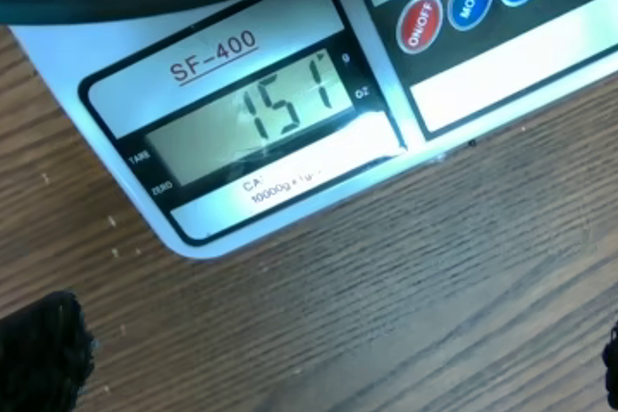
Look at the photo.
Operator: If the end effector should aim straight at the scale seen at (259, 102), what in-plane move is needed? I need it in mm. Return JSON. Use signs: + is right and down.
Robot: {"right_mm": -26, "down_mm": -14}
Operator: Quick check: fingertips to the scale, along the approach axis, how far? I need it in mm. Return JSON.
Robot: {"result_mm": 62}
